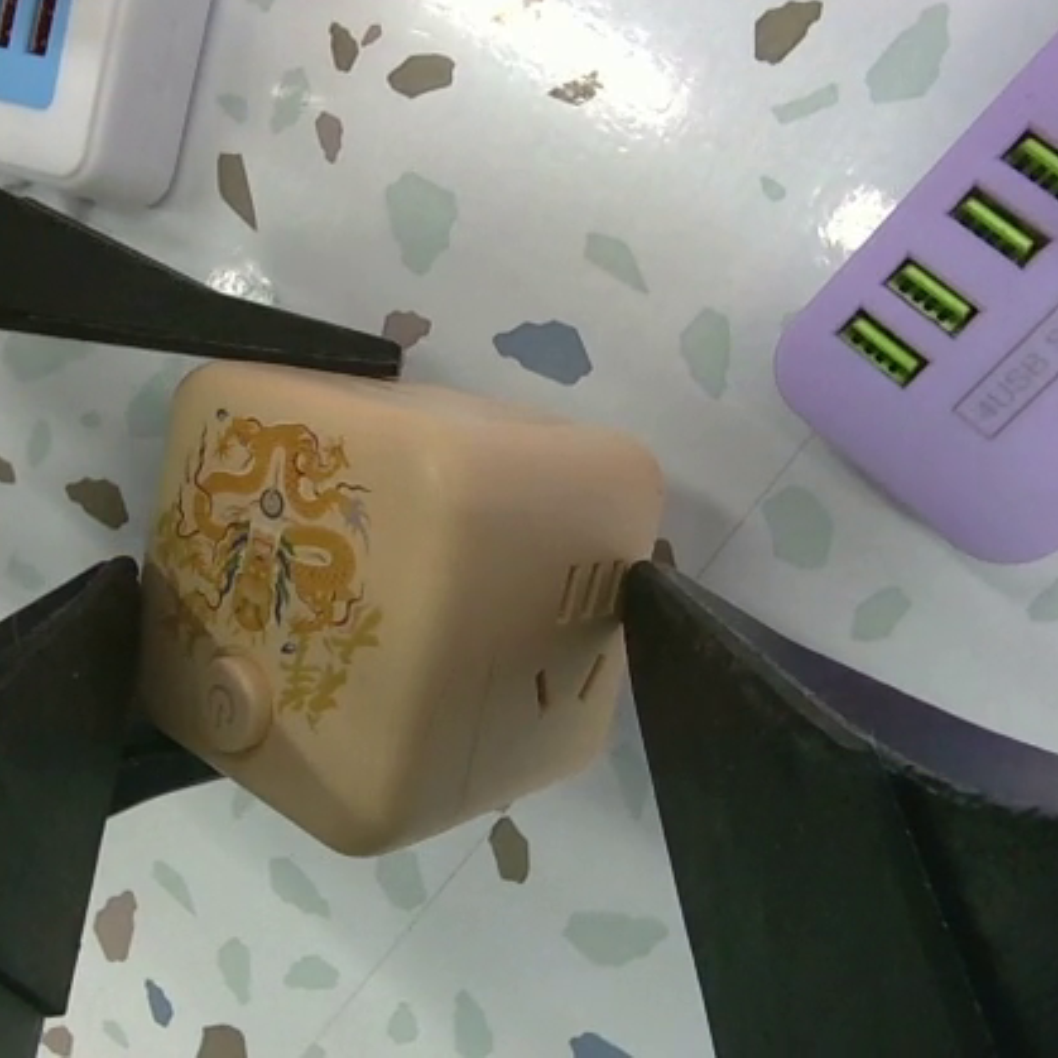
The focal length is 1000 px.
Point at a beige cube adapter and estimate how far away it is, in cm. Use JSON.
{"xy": [385, 576], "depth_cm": 11.6}
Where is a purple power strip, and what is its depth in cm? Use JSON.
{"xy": [1013, 425], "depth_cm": 13.8}
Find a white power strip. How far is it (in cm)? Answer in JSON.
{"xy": [77, 54], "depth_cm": 19.5}
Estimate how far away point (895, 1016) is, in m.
0.072
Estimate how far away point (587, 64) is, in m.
0.186
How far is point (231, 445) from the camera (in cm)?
13.6
